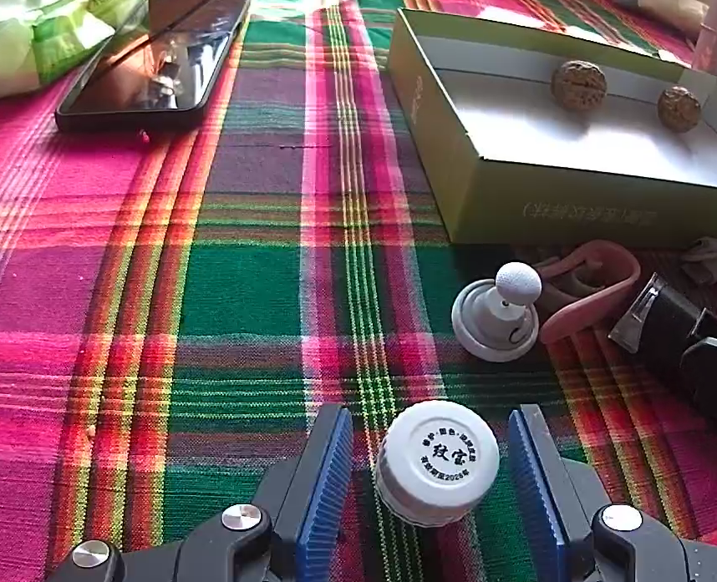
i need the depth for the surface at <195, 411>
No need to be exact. 5in
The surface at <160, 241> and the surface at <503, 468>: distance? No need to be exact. 5in
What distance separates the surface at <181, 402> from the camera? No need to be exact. 5in
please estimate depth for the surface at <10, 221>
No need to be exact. 6in
